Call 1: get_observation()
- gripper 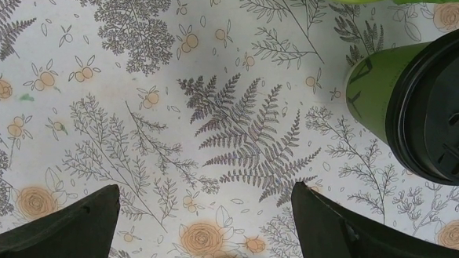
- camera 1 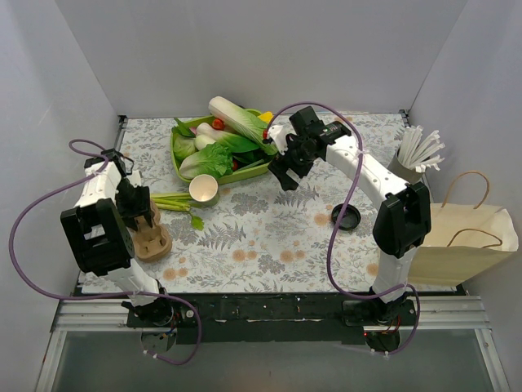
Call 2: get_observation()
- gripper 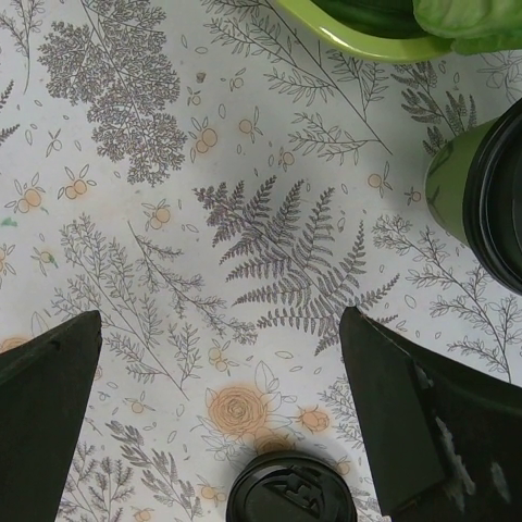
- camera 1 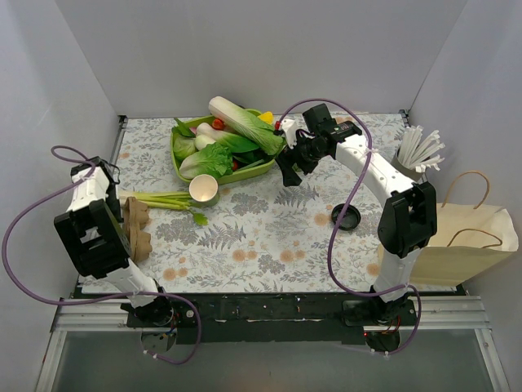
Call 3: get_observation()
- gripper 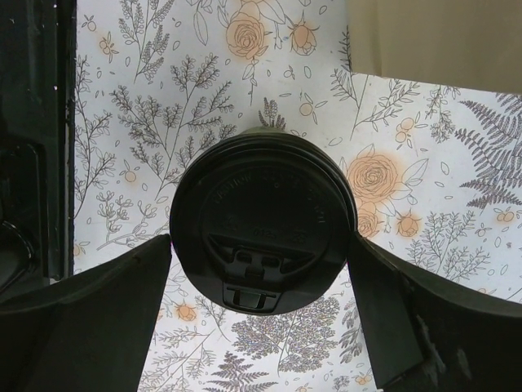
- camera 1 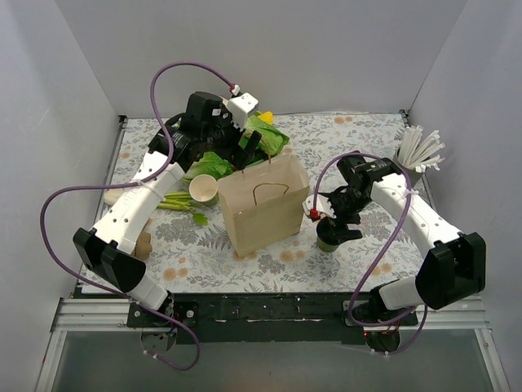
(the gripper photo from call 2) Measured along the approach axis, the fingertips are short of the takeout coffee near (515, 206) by 3.0 cm.
